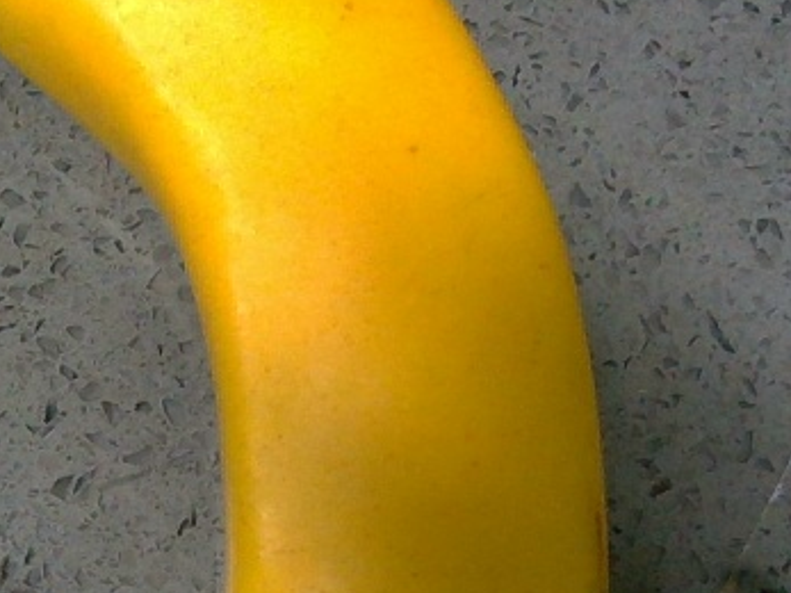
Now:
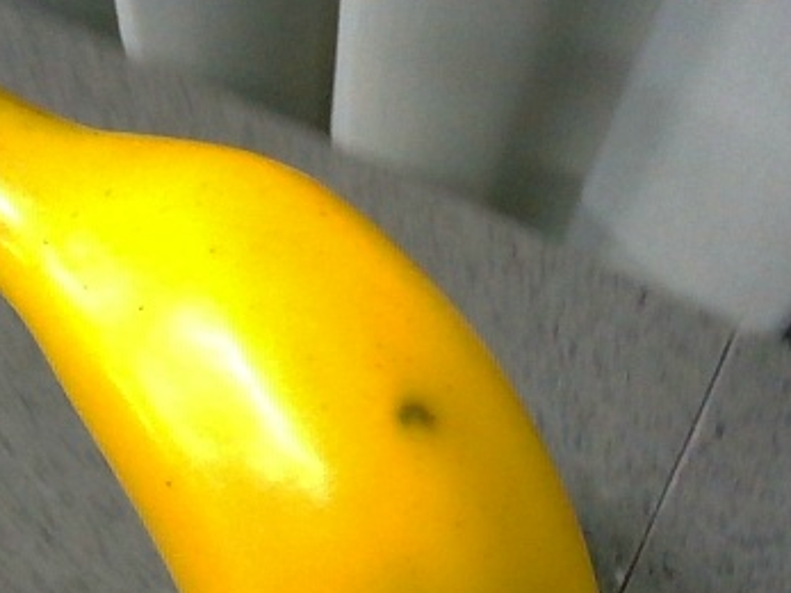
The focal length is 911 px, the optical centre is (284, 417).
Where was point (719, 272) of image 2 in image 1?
out of view
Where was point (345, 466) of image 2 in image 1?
moved
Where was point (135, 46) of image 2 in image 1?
out of view
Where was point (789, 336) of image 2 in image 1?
out of view
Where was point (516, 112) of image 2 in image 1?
out of view
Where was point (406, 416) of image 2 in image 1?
moved
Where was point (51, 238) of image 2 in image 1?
moved
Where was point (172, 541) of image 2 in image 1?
moved
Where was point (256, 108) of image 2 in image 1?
out of view
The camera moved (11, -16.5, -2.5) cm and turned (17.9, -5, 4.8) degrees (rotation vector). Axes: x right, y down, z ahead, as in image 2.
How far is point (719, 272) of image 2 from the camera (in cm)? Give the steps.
In image 1: out of view, so can't triangulate
Depth ≈ 25.6 cm
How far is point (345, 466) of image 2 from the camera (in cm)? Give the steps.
In image 1: it moved, so can't triangulate
Depth ≈ 6.9 cm
